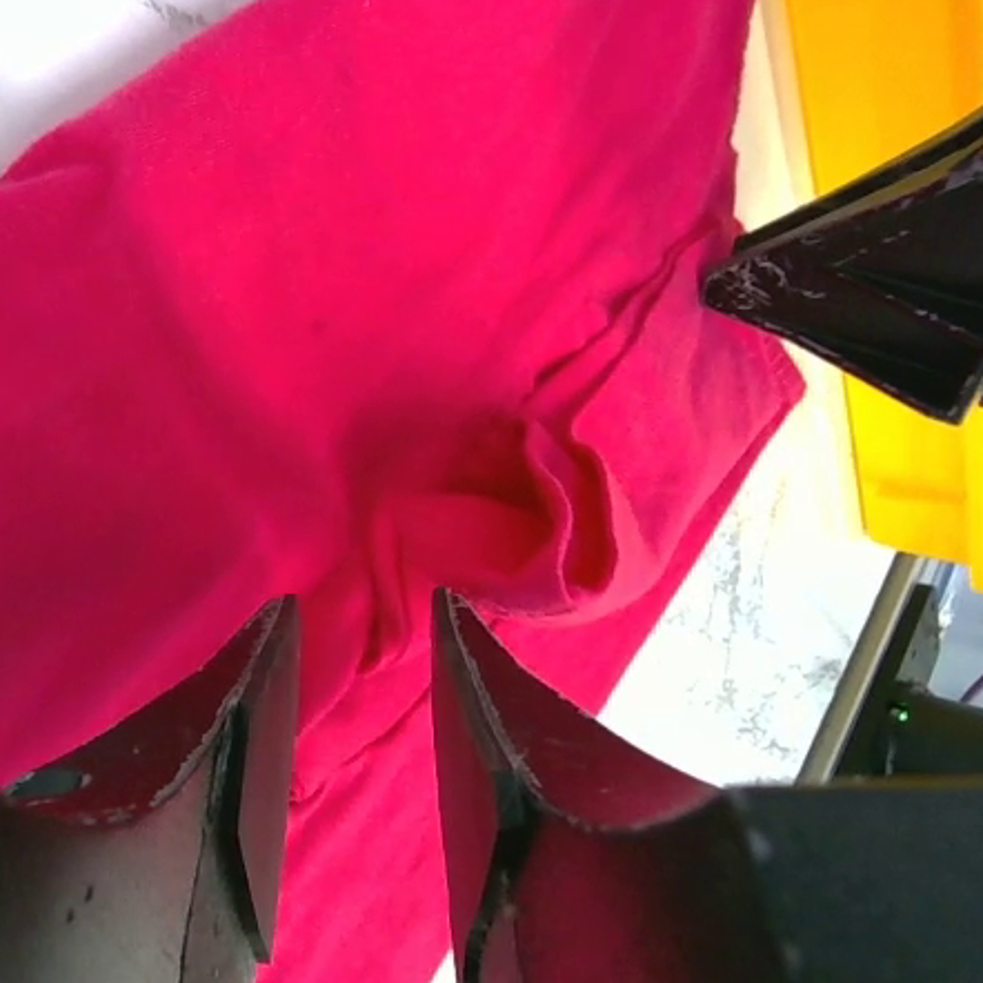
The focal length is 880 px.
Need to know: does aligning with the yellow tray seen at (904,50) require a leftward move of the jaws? Nope.
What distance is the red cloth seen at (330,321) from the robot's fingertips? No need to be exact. 57 millimeters.
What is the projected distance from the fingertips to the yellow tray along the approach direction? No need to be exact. 221 millimeters.
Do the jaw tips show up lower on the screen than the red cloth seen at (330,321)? Yep.
